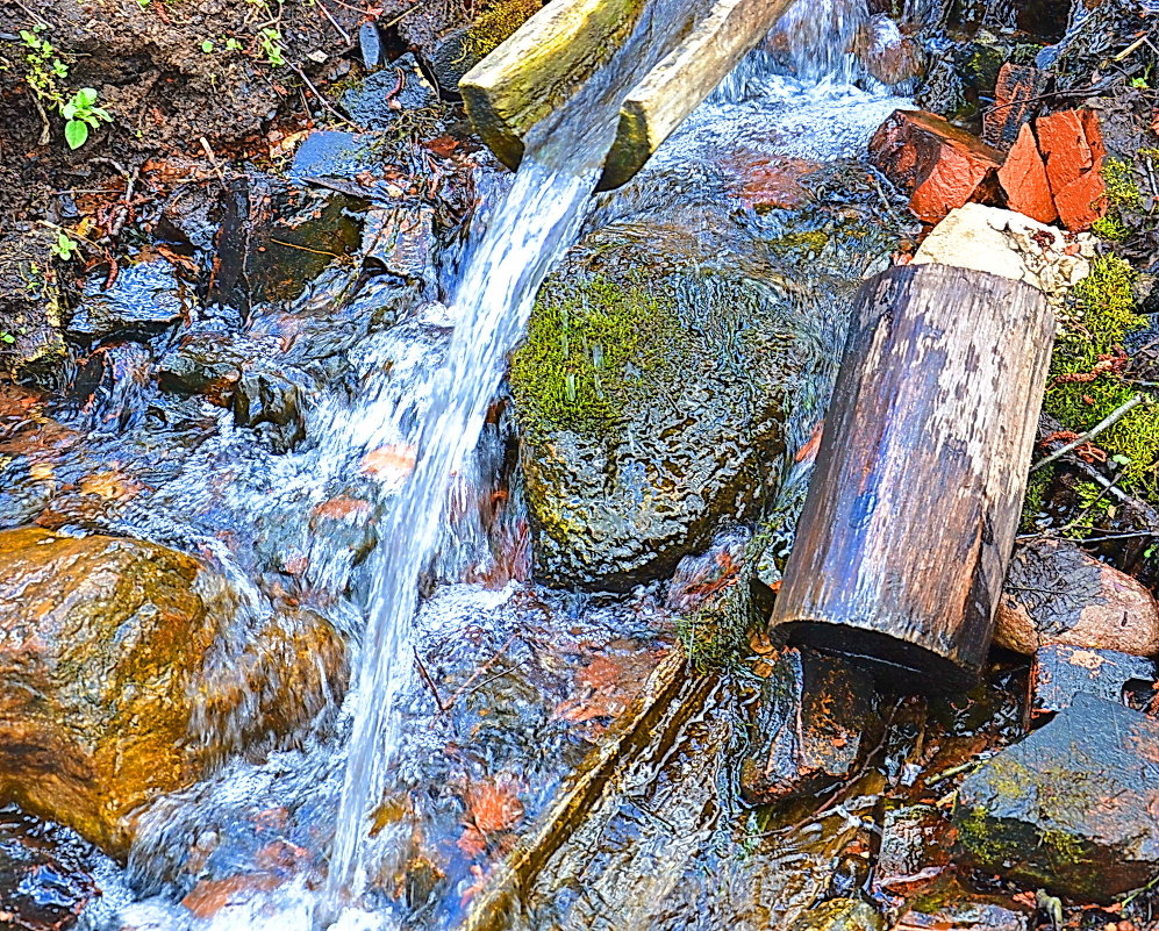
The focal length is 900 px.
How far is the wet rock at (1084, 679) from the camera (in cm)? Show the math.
Opposite edges: (1031, 682), (1154, 666)
Real size ~ 37.0 cm
Size in pixels = sqrt((1154 - 1031)**2 + (682 - 666)**2) = 124 px
Depth = focal length * real size / size in pixels = 900 * 37.0 / 124 = 268.5 cm
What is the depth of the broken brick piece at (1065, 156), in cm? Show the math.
Opposite edges: (1043, 116), (1057, 194)
Real size ~ 34.6 cm
Size in pixels = sqrt((1057 - 1043)**2 + (194 - 116)**2) = 79 px
Depth = focal length * real size / size in pixels = 900 * 34.6 / 79 = 394.2 cm
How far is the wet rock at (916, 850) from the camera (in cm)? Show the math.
Opposite edges: (911, 805), (911, 881)
Real size ~ 22.0 cm
Size in pixels = 881 - 805 = 76 px
Depth = focal length * real size / size in pixels = 900 * 22.0 / 76 = 260.5 cm
